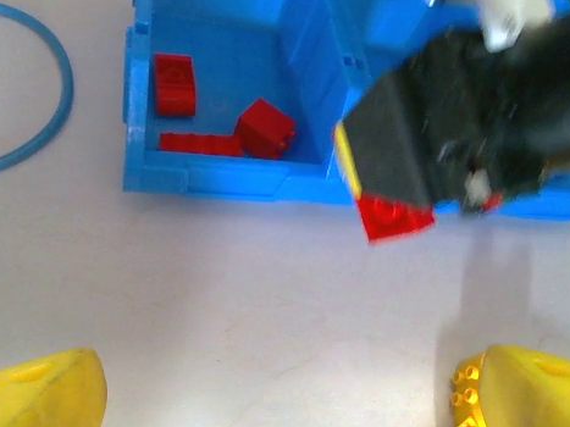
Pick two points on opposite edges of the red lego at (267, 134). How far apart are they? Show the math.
Physical span ≈ 4.5 cm
Endpoints: (240, 116), (287, 147)
Span in pixels = √((287 - 240)² + (147 - 116)²) = 56 px
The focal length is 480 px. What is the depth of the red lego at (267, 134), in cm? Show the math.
Depth = focal length × physical span / span in pixels = 480 × 4.5 / 56 = 38.6 cm
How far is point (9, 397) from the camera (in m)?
0.07
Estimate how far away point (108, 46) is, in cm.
43.2
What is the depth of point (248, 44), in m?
0.48
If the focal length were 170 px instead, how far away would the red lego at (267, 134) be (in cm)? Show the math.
Depth = focal length × physical span / span in pixels = 170 × 4.5 / 56 = 13.7 cm
